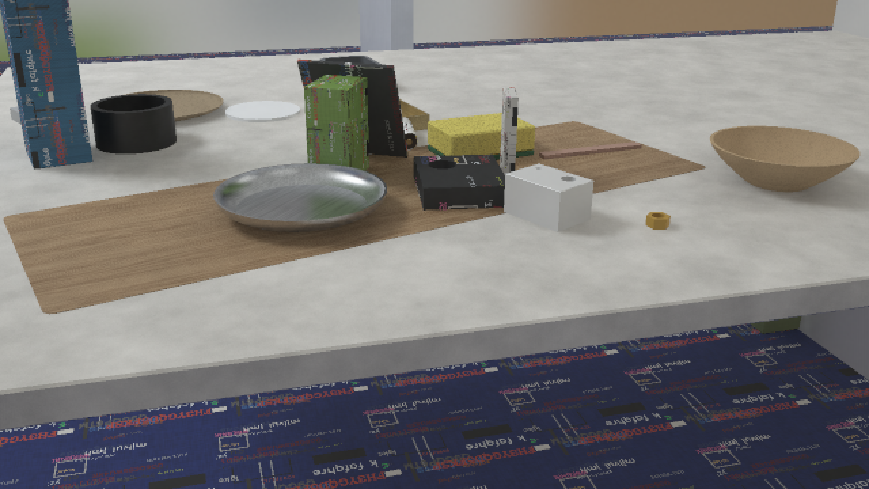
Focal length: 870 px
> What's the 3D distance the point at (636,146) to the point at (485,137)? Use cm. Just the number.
19.1
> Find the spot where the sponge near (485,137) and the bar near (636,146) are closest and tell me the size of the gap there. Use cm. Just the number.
0.6
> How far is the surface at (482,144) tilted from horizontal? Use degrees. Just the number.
90
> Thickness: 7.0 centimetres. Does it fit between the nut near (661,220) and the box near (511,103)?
Yes
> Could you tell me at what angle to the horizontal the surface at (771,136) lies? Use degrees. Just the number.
52
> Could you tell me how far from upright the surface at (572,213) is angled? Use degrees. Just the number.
0
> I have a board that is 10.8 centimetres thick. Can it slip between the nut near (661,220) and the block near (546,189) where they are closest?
No
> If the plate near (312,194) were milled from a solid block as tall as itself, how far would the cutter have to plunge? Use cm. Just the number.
1.7
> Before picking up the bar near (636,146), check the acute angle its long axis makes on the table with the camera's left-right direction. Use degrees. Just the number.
21
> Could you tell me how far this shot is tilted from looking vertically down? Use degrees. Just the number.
67
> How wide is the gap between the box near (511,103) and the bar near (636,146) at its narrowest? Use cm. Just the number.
5.8
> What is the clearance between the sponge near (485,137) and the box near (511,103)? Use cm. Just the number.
3.4
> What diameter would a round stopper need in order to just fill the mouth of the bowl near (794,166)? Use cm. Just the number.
14.1
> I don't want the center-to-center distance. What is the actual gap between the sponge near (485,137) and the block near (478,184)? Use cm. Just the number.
3.3
